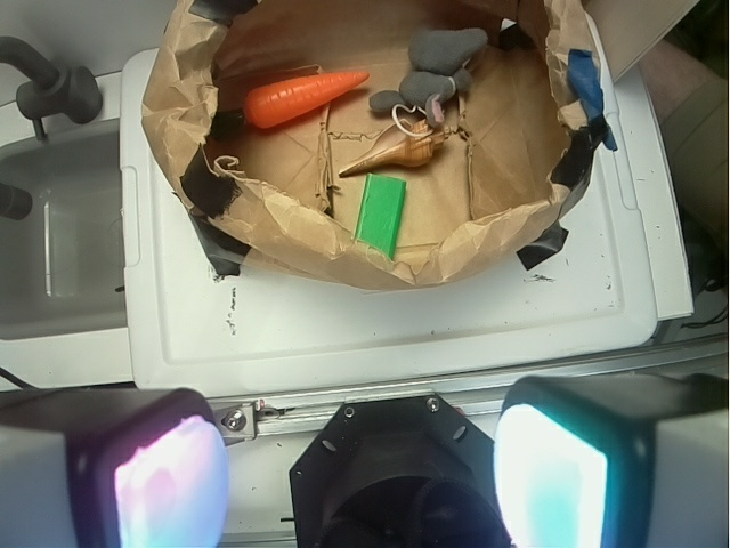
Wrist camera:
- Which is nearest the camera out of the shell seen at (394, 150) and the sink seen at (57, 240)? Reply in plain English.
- Of the shell seen at (394, 150) and the sink seen at (57, 240), nearest the camera position is the shell.
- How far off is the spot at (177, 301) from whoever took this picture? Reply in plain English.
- Seen from the camera, the spot at (177, 301) lies at a depth of 29.4 cm.
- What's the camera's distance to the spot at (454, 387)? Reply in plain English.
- As far as I can tell, the spot at (454, 387) is 28.1 cm from the camera.
